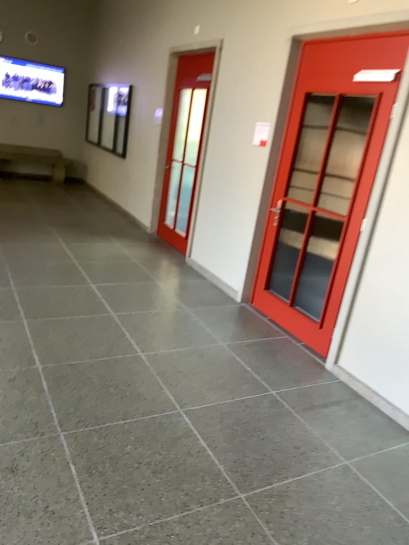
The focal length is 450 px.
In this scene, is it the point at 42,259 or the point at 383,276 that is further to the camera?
the point at 42,259

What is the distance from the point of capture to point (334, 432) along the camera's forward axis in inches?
105

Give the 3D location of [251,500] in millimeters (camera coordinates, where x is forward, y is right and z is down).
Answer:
(2080, 219, 1075)

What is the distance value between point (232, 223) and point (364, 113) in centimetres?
168

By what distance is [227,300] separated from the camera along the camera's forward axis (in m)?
4.43

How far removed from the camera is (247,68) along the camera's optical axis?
4.40 metres

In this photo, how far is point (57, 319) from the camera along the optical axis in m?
3.46

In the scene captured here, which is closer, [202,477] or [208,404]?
[202,477]

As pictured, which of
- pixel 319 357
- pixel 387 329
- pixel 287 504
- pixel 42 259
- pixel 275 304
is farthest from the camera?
pixel 42 259

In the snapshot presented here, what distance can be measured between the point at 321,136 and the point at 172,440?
2720mm

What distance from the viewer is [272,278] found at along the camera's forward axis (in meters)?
4.25

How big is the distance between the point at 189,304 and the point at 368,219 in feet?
5.78

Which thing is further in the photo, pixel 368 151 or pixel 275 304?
pixel 275 304

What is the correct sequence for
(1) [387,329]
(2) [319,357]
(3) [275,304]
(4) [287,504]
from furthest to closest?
1. (3) [275,304]
2. (2) [319,357]
3. (1) [387,329]
4. (4) [287,504]

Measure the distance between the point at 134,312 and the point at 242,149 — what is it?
1.97 meters

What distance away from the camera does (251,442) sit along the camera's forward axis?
2.46 metres

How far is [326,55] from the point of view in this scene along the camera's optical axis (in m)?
3.57

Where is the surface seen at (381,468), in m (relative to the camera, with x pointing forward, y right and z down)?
(2.41, 0.95, 1.08)

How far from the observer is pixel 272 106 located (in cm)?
400

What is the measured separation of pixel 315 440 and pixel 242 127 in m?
3.06

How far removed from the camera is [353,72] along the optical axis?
3314 mm

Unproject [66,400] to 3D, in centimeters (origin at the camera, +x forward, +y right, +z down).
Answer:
(255, -78, 75)

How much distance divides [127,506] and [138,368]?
1113 mm
